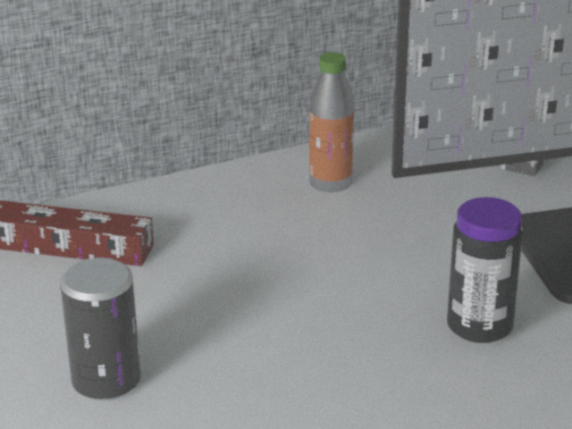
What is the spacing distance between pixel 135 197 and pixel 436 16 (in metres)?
0.473

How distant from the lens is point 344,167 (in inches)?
62.21

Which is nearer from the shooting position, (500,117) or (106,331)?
(106,331)

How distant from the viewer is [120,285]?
1.221 metres

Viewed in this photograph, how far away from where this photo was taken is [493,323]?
1.327m

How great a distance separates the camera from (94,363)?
4.090 feet

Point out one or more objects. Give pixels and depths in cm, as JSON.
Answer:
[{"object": "can", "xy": [101, 328], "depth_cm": 122.6}, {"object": "bottle", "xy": [331, 126], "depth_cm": 154.6}]

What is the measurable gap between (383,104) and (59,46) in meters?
0.517

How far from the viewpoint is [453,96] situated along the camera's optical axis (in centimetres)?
132.7

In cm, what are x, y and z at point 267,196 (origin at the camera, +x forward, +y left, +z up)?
(158.6, 2.1, 2.1)

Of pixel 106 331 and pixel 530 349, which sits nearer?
pixel 106 331

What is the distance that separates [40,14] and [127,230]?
16.47 inches

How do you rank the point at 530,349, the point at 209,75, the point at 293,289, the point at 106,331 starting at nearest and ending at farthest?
the point at 106,331
the point at 530,349
the point at 293,289
the point at 209,75

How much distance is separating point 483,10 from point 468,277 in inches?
10.00

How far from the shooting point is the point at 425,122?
1.335 meters

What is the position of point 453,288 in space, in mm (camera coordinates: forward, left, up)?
(1329, -164, -72)

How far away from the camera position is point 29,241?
147.8 cm

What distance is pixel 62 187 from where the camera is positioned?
187.8cm
